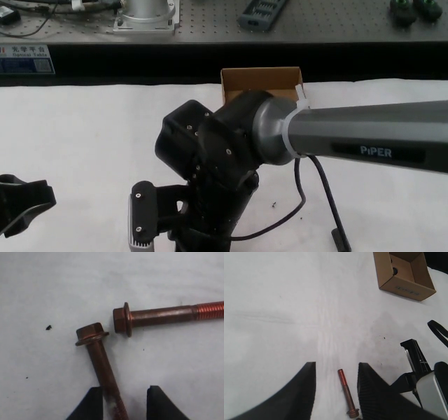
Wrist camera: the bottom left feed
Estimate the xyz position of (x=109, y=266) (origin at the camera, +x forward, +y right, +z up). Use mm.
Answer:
(146, -2, 44)

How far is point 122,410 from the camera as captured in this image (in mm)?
140

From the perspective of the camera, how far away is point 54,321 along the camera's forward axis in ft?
0.492

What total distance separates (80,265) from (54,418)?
3.96 inches

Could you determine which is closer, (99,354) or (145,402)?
(145,402)

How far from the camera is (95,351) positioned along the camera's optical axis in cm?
13.5

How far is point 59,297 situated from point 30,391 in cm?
6.4

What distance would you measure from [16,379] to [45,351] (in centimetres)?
2.7

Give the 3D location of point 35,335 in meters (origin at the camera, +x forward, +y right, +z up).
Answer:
(0.151, -0.050, 0.001)

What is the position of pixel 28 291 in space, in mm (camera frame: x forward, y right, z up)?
(152, -55, 29)

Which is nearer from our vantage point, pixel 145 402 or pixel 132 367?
pixel 145 402

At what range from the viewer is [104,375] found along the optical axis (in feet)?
0.448

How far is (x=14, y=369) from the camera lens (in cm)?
15.3

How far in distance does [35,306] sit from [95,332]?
47 millimetres

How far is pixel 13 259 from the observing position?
0.152 metres

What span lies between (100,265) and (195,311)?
2.63 inches

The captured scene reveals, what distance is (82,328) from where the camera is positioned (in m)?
0.138

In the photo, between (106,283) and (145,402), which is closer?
(145,402)

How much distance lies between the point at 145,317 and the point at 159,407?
6.2cm

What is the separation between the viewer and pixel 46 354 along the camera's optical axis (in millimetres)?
151

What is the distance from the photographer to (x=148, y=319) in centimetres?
13.6
